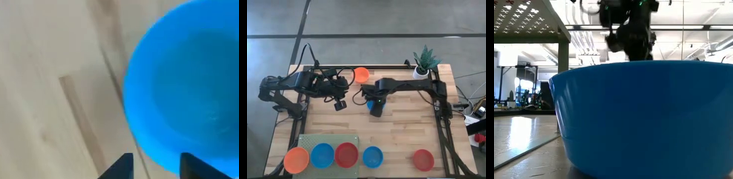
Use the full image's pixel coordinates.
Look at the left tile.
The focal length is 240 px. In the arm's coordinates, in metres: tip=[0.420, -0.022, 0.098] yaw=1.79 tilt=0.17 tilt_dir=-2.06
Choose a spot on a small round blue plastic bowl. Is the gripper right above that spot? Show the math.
Small round blue plastic bowl: pixel (222, 81)
Where the gripper would land: (166, 117)
Offset right in the image ≈ 0.044 m
Offset up in the image ≈ 0.031 m
Image right, in the arm's axes = (cos(yaw), sin(yaw)) = (cos(1.79), sin(1.79)) = (-0.217, 0.976)
Image up, in the arm's axes = (-sin(yaw), cos(yaw)) = (-0.976, -0.217)
Move = offset right · image right + offset up · image up = 0.044 · (-0.217, 0.976) + 0.031 · (-0.976, -0.217) = (-0.040, 0.036) m
Goal = tip + move = (0.420, -0.022) + (-0.040, 0.036) = (0.380, 0.014) m
Distance to move = √((-0.040)² + 0.036²) = 0.054 m
Lined up (within 0.02 m)? 0.054 ≥ 0.02, so no
